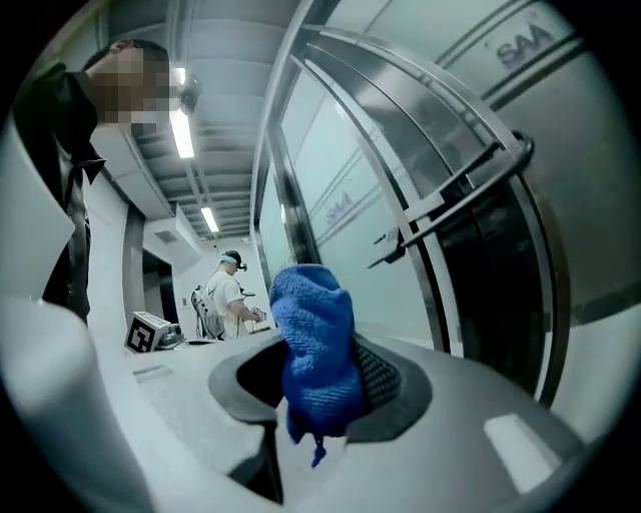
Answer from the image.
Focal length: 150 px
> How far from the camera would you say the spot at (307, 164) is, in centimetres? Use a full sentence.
The distance between the lens and the spot at (307, 164) is 78.6 centimetres.
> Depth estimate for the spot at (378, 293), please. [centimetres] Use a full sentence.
Seen from the camera, the spot at (378, 293) lies at a depth of 51.9 centimetres.
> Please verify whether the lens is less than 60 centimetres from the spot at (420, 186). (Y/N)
Y.
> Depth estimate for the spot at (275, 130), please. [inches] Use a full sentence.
The camera is separated from the spot at (275, 130) by 44.4 inches.
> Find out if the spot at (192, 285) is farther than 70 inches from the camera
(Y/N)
Y.
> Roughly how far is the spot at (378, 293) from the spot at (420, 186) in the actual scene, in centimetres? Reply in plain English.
Straight-line distance, the spot at (378, 293) to the spot at (420, 186): 36.8 centimetres.
